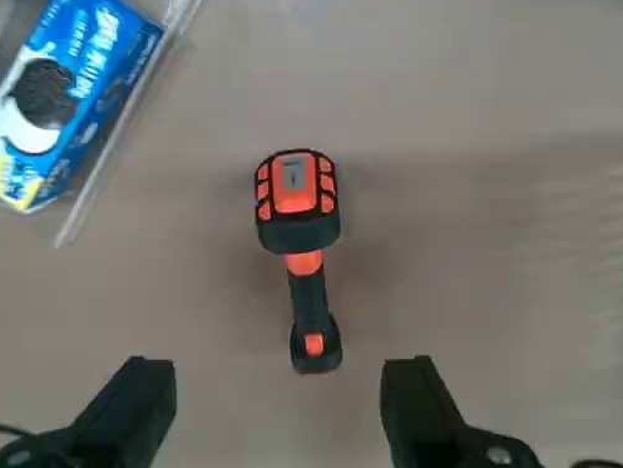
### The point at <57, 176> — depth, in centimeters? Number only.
38.8

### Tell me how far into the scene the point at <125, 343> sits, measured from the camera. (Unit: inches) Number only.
20.2

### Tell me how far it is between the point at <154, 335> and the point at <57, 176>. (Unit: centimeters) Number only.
20.0

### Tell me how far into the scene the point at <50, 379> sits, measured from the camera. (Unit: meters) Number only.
0.525

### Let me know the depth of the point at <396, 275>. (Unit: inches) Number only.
19.4

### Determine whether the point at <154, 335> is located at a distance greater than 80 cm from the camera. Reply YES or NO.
NO.

